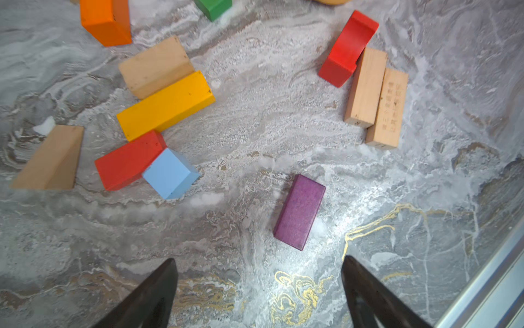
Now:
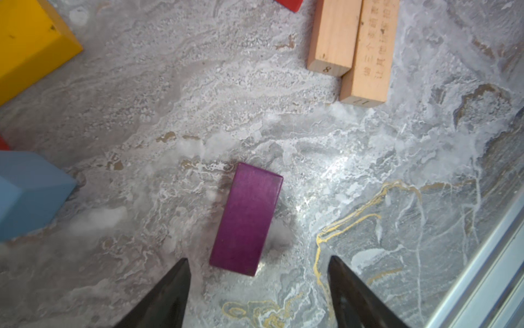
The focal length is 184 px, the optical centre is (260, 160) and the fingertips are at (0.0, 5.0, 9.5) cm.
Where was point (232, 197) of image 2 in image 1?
[292, 194]
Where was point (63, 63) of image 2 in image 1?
[204, 107]
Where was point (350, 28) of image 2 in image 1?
[373, 100]
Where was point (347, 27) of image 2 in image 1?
[371, 99]
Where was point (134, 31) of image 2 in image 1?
[243, 92]
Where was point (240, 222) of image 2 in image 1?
[296, 212]
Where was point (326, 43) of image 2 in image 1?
[358, 108]
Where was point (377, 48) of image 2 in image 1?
[391, 113]
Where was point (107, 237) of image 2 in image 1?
[210, 211]
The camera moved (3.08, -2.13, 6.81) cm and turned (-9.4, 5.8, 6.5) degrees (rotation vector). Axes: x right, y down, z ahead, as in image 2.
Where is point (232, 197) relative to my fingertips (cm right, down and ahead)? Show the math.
Match in image 1: (292, 194)
Lens distortion: small
Without the rotation = (292, 194) rotated by (9.4, -5.8, -6.5) degrees = (275, 161)
Disparity in x = 275 - 232 = 43 px
Pixels from centre = 275 - 260 = 15 px
Depth = (focal length × move right - pixels from centre × move ahead) / disparity = (184 × 3.08 - 15 × 6.81) / 43 = (566.72 - 102.15) / 43 = 464.57 / 43 = 10.8 cm
Right of the camera ≈ -1.6 cm
Down from the camera ≈ 2.0 cm
Offset = (right, down, depth) - fingertips = (-1.6, 2.0, 10.8) - (0.0, 5.0, 9.5) = (-1.6, -3.0, 1.3) cm
Between the fingers? no
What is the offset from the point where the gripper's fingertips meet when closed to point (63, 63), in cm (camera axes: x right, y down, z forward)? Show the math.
Match in image 1: (204, 107)
Lens distortion: small
Without the rotation = (204, 107) rotated by (9.4, -5.8, -6.5) degrees = (170, 78)
Disparity in x = 170 - 63 = 107 px
Pixels from centre = 170 - 260 = -90 px
Depth = (focal length × move right - pixels from centre × move ahead) / disparity = (184 × 3.08 - (-90) × 6.81) / 107 = (566.72 - (-612.9)) / 107 = 1179.62 / 107 = 11.0 cm
Right of the camera ≈ -11.8 cm
Down from the camera ≈ -5.5 cm
Offset = (right, down, depth) - fingertips = (-11.8, -5.5, 11.0) - (0.0, 5.0, 9.5) = (-11.8, -10.5, 1.5) cm
Between the fingers? no
